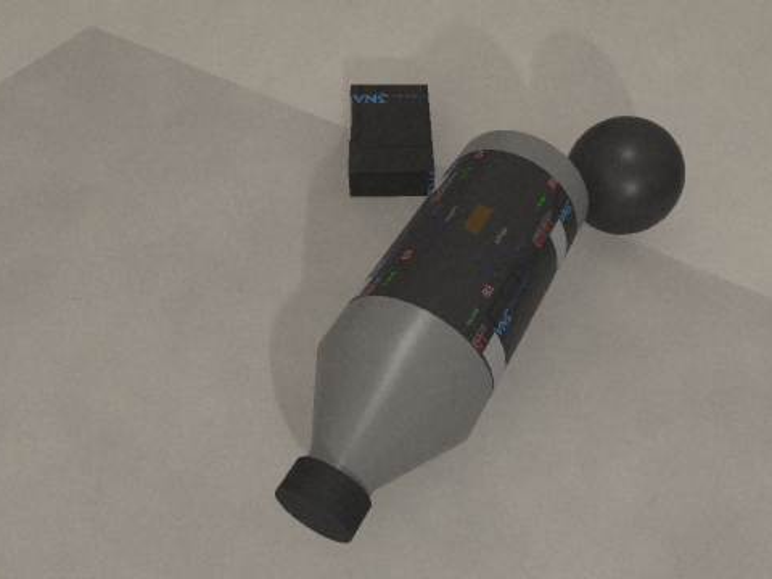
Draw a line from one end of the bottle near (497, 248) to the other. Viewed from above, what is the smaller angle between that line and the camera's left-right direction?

61°

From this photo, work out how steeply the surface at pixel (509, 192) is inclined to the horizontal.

10°

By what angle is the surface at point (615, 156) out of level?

36°

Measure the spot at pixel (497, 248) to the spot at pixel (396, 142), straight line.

127 mm

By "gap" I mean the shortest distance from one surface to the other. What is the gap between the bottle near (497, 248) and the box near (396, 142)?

18 mm

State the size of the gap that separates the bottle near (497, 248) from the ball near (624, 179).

10 mm

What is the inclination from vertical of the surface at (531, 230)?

51°

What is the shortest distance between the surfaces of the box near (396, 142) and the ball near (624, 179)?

64 mm

